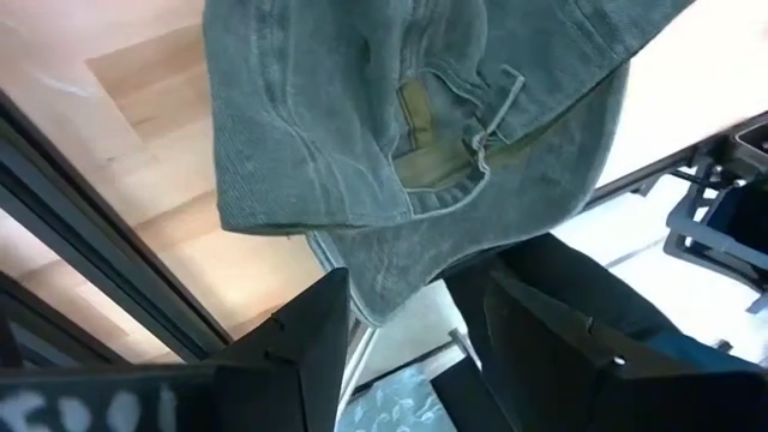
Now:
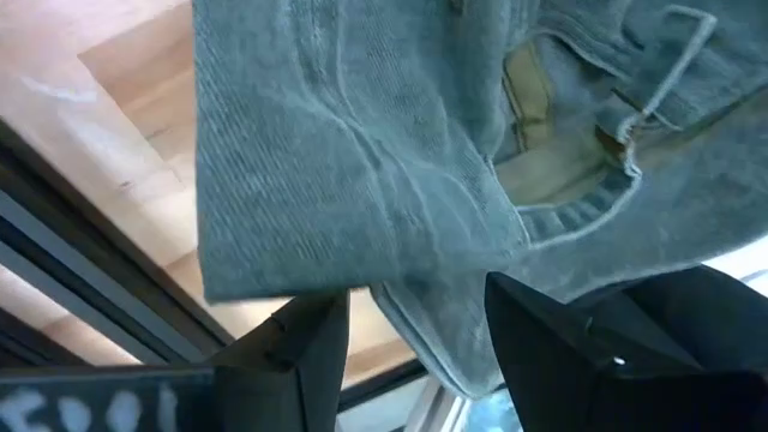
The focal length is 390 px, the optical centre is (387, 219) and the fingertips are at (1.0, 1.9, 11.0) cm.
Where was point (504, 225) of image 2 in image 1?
[394, 199]
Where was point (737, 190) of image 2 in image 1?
[553, 184]
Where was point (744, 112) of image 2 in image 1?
[550, 134]
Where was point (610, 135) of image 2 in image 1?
[468, 143]
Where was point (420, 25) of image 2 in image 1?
[342, 63]
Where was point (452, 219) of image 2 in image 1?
[359, 193]
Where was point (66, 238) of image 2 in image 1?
[70, 199]
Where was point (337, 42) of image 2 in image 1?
[287, 74]
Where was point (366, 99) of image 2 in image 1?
[305, 112]
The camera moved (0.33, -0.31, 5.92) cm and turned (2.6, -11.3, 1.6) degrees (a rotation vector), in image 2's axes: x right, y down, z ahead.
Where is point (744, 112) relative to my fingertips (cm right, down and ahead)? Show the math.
In image 1: (550, 134)
Lens distortion: small
With the camera's turn undone = (550, 134) rotated by (-2.6, 11.3, -1.6) degrees = (645, 138)
Shift in x = 645 - 744 = -99 px
Pixels from centre = 645 - 387 = 258 px
Depth = (focal length * move right - pixels from centre * move ahead) / shift = (390 * 0.33 - 258 * 5.92) / (-99) = (128.7 - 1527.36) / (-99) = -1398.66 / (-99) = 14.1 cm
Right of the camera: about 13.1 cm
Down from the camera: about -4.0 cm
Offset = (right, down, depth) - fingertips = (13.1, -4.0, 14.1) - (1.0, 1.9, 11.0) = (12.1, -5.9, 3.1) cm
Would closing now pinch that exact spot? no
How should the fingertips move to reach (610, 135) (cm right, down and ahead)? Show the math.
In image 1: (468, 143)
Lens distortion: small
With the camera's turn undone = (468, 143) rotated by (-2.6, 11.3, -1.6) degrees = (550, 154)
Shift in x = 550 - 610 = -60 px
Pixels from centre = 550 - 387 = 163 px
Depth = (focal length * move right - pixels from centre * move ahead) / shift = (390 * 0.33 - 163 * 5.92) / (-60) = (128.7 - 964.96) / (-60) = -836.26 / (-60) = 13.9 cm
Right of the camera = (x - centre x) * depth / focal length = (610 - 387) * 13.9 / 390 = 7.9 cm
Down from the camera = (y - centre y) * depth / focal length = (135 - 219) * 13.9 / 390 = -3.0 cm
Offset = (right, down, depth) - fingertips = (7.9, -3.0, 13.9) - (1.0, 1.9, 11.0) = (6.9, -4.9, 2.9) cm
Would closing now pinch that exact spot? no
